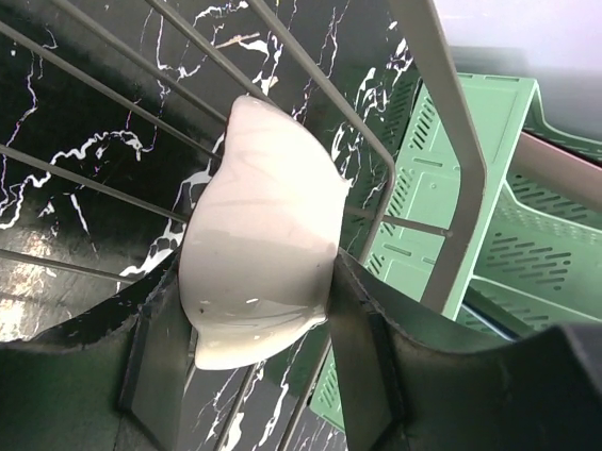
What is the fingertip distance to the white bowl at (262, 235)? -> approx. 35 mm
